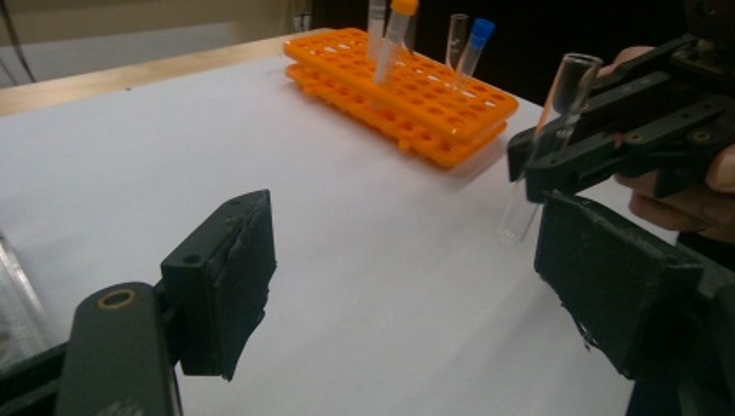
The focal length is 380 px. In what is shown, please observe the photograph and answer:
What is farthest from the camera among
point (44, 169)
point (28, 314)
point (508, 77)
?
point (508, 77)

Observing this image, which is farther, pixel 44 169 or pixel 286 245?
pixel 44 169

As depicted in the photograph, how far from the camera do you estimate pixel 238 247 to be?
0.075m

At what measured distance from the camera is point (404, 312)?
23.9cm

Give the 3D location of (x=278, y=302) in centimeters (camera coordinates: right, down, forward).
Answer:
(-5.5, 5.8, 23.1)

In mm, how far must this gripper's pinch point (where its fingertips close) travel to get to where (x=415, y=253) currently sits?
171

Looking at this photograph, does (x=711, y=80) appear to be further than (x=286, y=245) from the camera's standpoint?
No

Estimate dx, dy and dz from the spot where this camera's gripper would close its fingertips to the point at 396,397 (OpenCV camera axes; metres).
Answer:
(0.005, 0.099, 0.087)

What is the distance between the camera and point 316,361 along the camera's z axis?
20.7cm

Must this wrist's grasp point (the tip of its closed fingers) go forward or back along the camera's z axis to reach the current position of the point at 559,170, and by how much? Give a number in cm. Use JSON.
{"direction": "forward", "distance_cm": 5.5}

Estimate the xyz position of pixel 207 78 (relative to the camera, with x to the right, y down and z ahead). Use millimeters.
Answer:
(-185, -150, 433)

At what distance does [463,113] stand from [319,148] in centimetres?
14.1

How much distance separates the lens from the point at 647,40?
2.746ft

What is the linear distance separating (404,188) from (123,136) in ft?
0.835

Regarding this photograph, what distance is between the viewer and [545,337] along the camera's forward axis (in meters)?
0.240

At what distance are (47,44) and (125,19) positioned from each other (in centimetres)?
25.7

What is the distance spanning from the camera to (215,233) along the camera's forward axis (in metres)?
0.075

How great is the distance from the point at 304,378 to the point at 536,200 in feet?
0.489

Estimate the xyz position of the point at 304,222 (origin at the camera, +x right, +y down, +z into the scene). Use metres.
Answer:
(-0.048, 0.011, 0.285)

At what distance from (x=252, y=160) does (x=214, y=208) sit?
0.222 ft

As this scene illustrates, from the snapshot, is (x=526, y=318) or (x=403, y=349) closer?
(x=403, y=349)

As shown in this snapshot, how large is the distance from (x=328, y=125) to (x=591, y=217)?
33.8 centimetres

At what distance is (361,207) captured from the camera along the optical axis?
12.09 inches

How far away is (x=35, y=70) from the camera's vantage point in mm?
1240

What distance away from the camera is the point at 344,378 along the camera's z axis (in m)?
0.203

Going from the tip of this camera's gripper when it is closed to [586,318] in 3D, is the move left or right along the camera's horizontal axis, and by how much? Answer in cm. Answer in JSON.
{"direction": "right", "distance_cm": 3.8}

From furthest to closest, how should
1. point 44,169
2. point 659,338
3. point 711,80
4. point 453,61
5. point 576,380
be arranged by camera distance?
1. point 453,61
2. point 44,169
3. point 576,380
4. point 711,80
5. point 659,338
